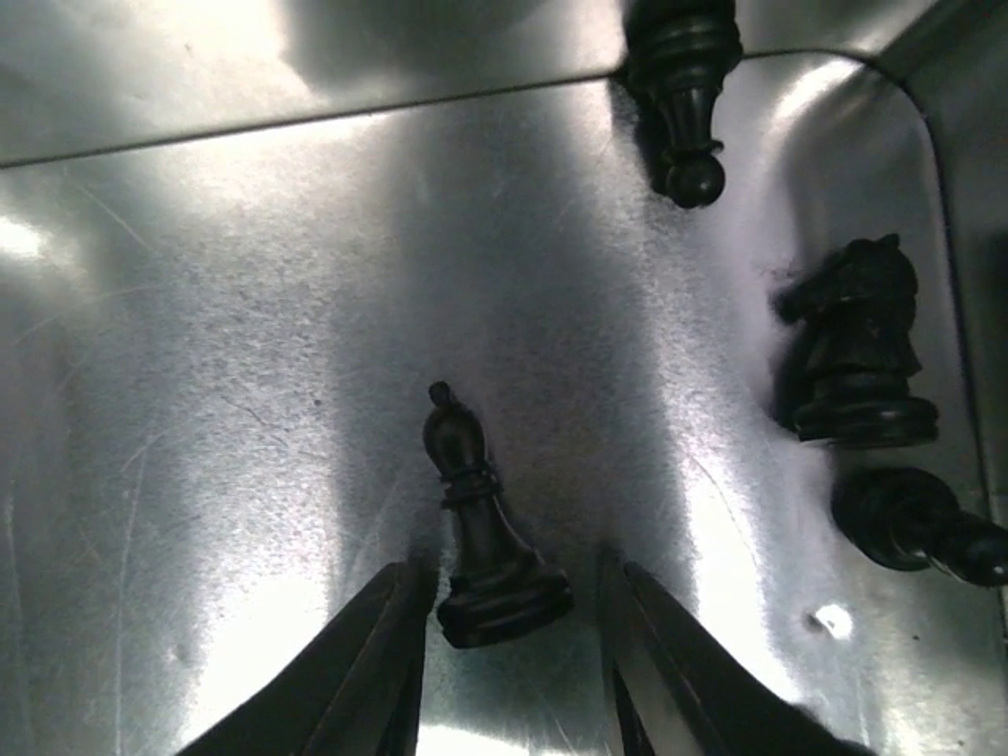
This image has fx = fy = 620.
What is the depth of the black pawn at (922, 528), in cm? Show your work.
True span ~ 1.4 cm
Edge pixels: (915, 568), (933, 475)
Span in the image = sqrt((933 - 915)**2 + (568 - 475)**2) = 95 px
Depth = focal length * true span / span in the image = 620 * 1.4 / 95 = 9.1 cm
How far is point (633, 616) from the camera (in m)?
0.077
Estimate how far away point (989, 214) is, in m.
0.089
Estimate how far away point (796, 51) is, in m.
0.097
